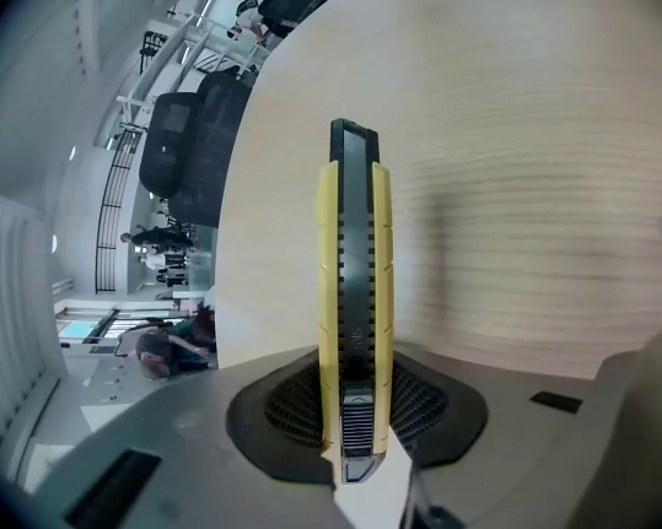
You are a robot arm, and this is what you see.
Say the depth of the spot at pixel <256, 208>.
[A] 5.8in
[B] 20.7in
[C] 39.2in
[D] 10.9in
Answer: [D]
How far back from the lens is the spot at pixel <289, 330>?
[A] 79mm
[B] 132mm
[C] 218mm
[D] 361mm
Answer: [C]
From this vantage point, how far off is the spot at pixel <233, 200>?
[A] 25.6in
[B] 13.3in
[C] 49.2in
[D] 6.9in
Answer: [B]
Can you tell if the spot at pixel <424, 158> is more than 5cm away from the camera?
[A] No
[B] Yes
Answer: [B]
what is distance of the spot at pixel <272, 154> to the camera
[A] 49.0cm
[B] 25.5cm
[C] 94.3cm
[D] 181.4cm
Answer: [B]
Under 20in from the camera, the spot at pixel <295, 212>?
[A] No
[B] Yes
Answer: [B]
